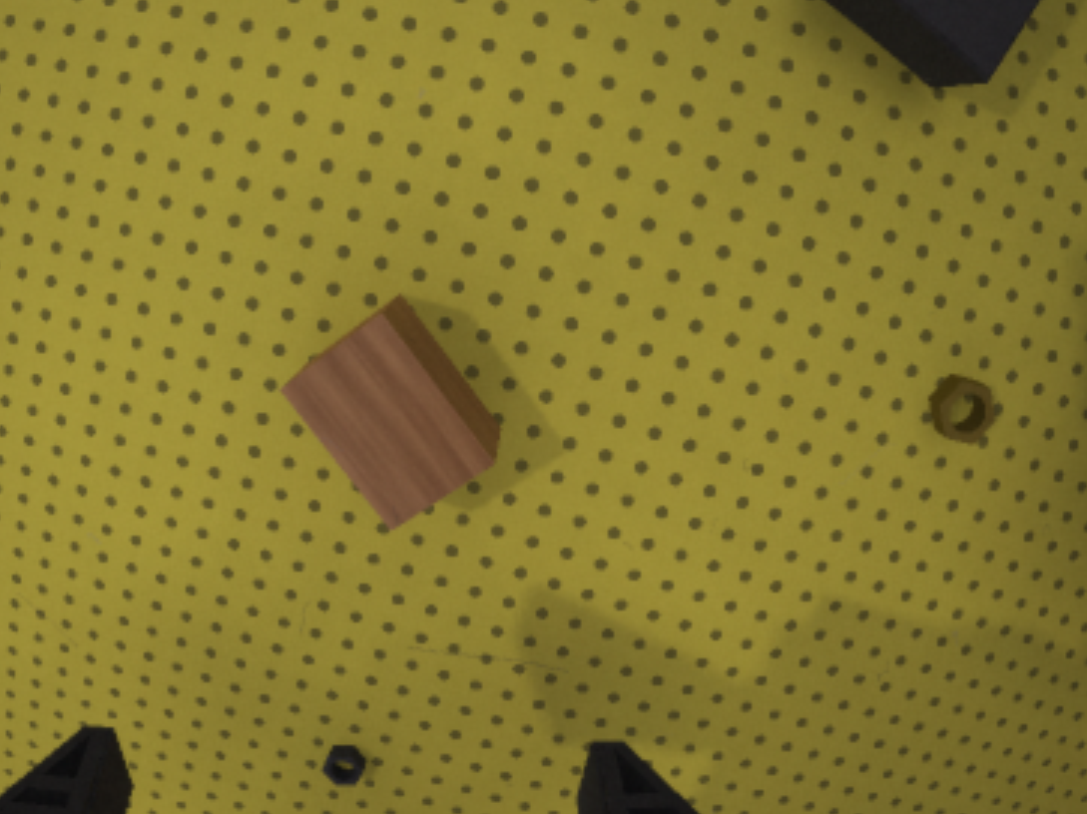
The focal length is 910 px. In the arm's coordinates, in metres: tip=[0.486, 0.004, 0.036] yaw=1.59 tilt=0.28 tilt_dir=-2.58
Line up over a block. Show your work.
Block: at (396, 414)
Where the gripper would land: (427, 527)
Gap right in the picture ≈ -0.004 m
Gap up in the picture ≈ 0.032 m
Picture right, in the arm's axes = (cos(yaw), sin(yaw)) = (cos(1.59), sin(1.59)) = (-0.019, 1.000)
Picture up, in the arm's axes = (-sin(yaw), cos(yaw)) = (-1.000, -0.019)
Move = gap right * picture right + gap up * picture up = -0.004 * (-0.019, 1.000) + 0.032 * (-1.000, -0.019) = (-0.032, -0.005) m
New position = tip + move = (0.486, 0.004) + (-0.032, -0.005) = (0.454, -0.001) m
Length of the move = sqrt((-0.032)^2 + (-0.005)^2) = 0.032 m
Lined up already (within 0.02 m)? 0.032 >= 0.02, so no
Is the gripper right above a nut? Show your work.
Nut: at (342, 773)
Where the gripper would land: (427, 527)
Gap right in the picture ≈ -0.020 m
Gap up in the picture ≈ -0.072 m
Picture right, in the arm's axes = (cos(yaw), sin(yaw)) = (cos(1.59), sin(1.59)) = (-0.019, 1.000)
Picture up, in the arm's axes = (-sin(yaw), cos(yaw)) = (-1.000, -0.019)
Move = gap right * picture right + gap up * picture up = -0.020 * (-0.019, 1.000) + (-0.072) * (-1.000, -0.019) = (0.072, -0.019) m
New position = tip + move = (0.486, 0.004) + (0.072, -0.019) = (0.558, -0.015) m
Length of the move = sqrt(0.072^2 + (-0.019)^2) = 0.074 m
Lined up (within 0.02 m)? 0.074 >= 0.02, so no
